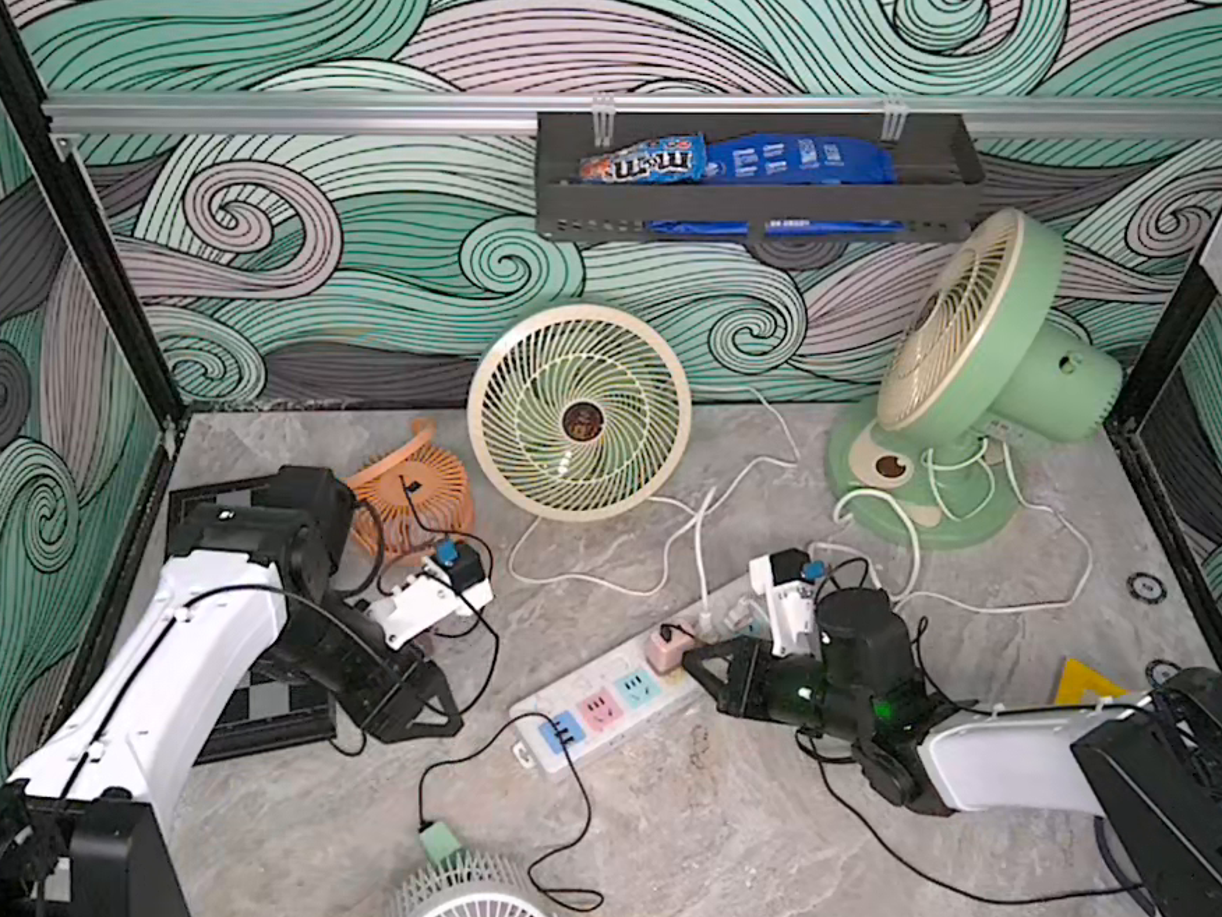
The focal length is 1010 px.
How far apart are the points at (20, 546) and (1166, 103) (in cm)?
117.9
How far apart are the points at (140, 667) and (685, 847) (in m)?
0.535
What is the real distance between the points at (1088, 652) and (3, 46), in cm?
116.8
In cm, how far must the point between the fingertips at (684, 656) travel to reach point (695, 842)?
16.2
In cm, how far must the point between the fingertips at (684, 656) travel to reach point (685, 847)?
16.5
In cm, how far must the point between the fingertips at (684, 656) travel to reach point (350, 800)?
32.7
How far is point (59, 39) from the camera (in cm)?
93.3
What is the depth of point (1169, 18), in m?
0.921
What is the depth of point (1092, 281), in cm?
114.0
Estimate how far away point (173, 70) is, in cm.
95.8
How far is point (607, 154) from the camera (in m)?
0.954
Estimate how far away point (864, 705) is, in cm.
74.0
